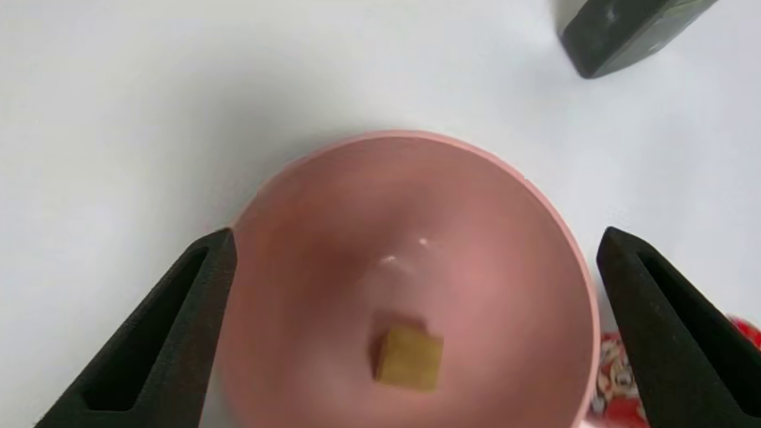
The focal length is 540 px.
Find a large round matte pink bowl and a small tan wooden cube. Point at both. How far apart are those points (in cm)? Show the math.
Large round matte pink bowl: pixel (399, 231), depth ≈ 27.0 cm
Small tan wooden cube: pixel (410, 359), depth ≈ 25.0 cm
Offset in the image plane ≈ 6.0 cm
Depth offset = 27.0 - 25.0 = 2.0 cm
Straight-line distance = √(offset in the image plane² + depth offset²) = √(6.0² + 2.0²) = 6.3 cm
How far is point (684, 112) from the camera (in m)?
0.34
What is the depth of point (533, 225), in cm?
23.9
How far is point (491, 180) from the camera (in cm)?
23.7
